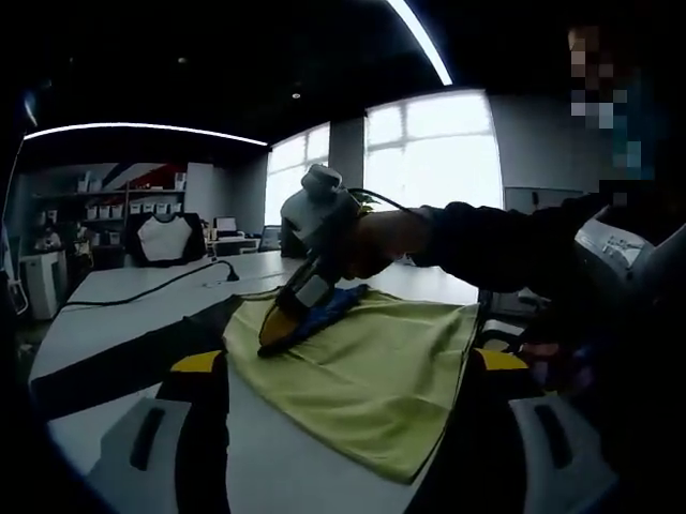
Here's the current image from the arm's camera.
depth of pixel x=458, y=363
Roughly 20.4 cm.

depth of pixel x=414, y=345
Roughly 25.3 cm.

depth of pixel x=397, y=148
Roughly 260.2 cm.

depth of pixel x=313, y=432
Roughly 12.4 cm.

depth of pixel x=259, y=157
Roughly 434.6 cm.

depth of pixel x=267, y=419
Roughly 13.3 cm.

